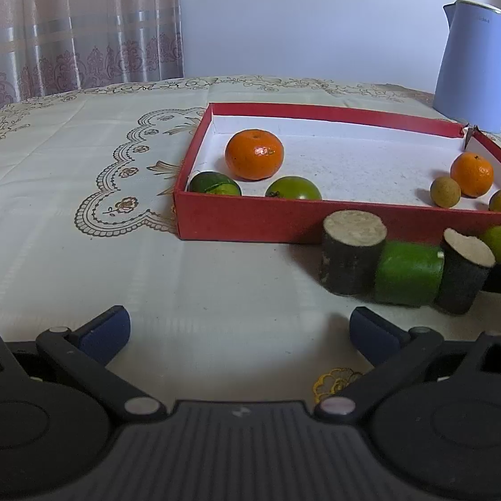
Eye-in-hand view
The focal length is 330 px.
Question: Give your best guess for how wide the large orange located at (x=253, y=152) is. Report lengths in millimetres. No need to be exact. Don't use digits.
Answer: Forty-five millimetres

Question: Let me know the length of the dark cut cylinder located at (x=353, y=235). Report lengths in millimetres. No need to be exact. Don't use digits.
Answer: Forty-five millimetres

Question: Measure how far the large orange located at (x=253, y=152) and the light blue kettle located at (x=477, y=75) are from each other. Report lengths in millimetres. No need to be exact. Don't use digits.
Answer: Four hundred seventy-six millimetres

